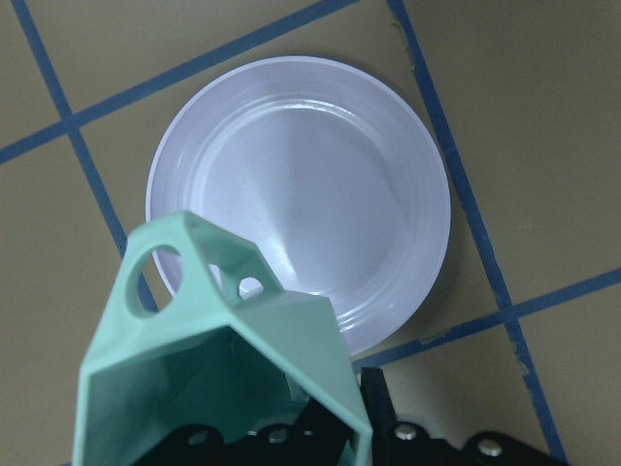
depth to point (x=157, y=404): 15.2 cm
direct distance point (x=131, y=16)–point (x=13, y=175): 14.5 cm
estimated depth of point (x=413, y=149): 29.0 cm
